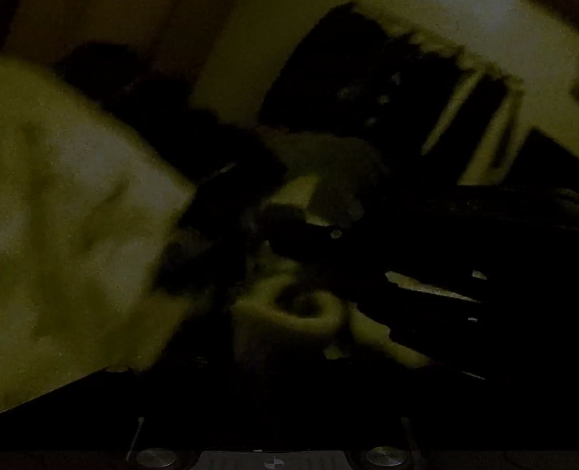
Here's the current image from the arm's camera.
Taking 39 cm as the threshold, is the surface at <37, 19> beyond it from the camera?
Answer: Yep
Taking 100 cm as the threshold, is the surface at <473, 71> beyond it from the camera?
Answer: Yep
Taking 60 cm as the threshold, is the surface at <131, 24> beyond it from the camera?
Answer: Yep
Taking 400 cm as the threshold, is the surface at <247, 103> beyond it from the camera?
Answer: Nope
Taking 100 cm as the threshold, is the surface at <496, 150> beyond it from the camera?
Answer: Yep
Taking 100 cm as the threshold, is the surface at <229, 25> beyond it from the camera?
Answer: Yep
